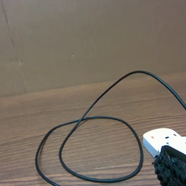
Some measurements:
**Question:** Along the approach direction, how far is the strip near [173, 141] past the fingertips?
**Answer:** 5.7 in

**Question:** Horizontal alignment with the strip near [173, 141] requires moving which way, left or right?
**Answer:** right

